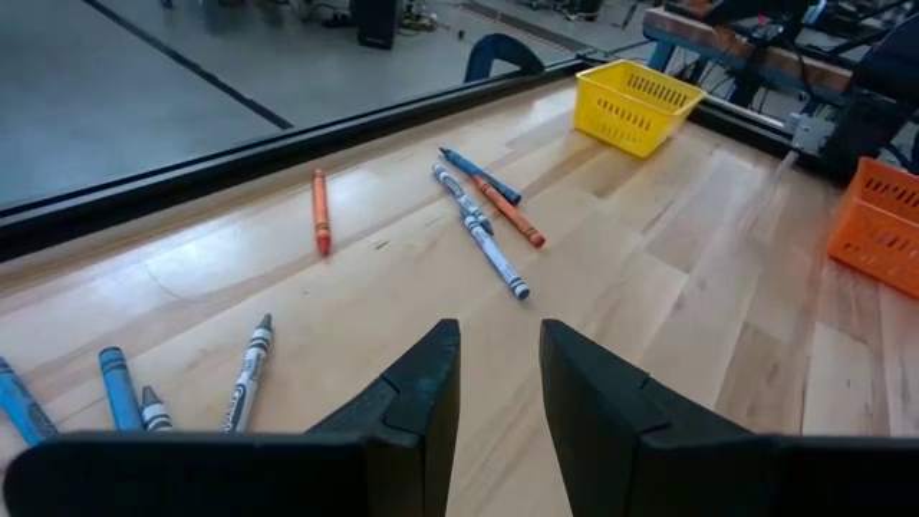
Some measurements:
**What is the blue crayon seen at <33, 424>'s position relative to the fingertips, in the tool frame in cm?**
left: 17 centimeters, down: 6 centimeters and forward: 4 centimeters

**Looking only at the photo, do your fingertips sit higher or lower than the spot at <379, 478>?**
higher

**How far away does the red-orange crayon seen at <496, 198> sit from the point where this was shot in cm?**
about 36 centimeters

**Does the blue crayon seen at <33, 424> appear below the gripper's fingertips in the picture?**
yes

